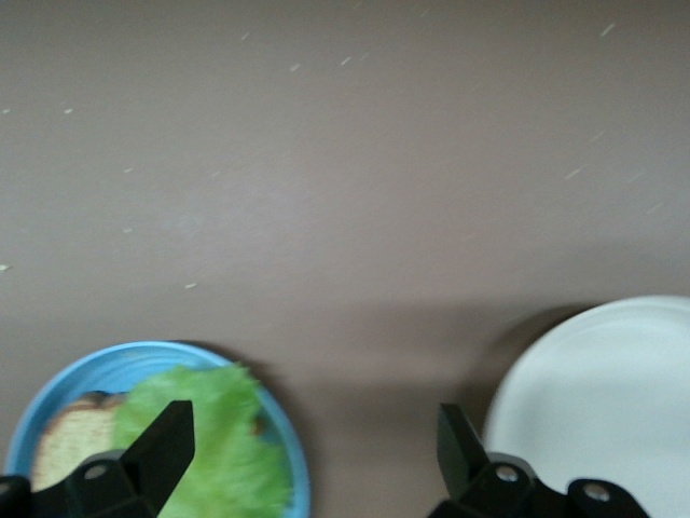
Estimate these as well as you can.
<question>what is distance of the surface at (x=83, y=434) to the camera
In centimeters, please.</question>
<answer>26.9</answer>
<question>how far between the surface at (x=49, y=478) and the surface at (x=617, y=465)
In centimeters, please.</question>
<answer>36.6</answer>
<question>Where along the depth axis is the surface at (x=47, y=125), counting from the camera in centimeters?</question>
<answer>30.0</answer>
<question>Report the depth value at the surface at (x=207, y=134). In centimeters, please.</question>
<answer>29.2</answer>
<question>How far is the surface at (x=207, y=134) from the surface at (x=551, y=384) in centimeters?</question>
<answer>28.2</answer>
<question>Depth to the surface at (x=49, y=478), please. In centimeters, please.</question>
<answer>27.0</answer>
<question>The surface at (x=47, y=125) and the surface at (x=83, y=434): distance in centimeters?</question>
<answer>21.8</answer>
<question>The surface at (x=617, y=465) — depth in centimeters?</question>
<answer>26.2</answer>
